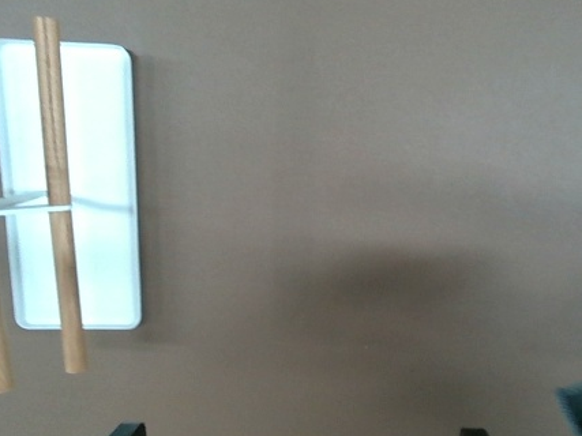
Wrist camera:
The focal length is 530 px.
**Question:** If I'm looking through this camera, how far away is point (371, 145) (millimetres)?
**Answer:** It's roughly 471 millimetres from the lens.

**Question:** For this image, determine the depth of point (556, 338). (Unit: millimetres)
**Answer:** The camera is 503 millimetres from point (556, 338).

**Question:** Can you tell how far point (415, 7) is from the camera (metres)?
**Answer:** The camera is 0.455 metres from point (415, 7).

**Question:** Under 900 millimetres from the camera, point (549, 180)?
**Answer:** yes

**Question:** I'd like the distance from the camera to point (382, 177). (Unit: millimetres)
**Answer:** Approximately 475 millimetres.

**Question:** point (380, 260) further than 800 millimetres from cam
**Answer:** no

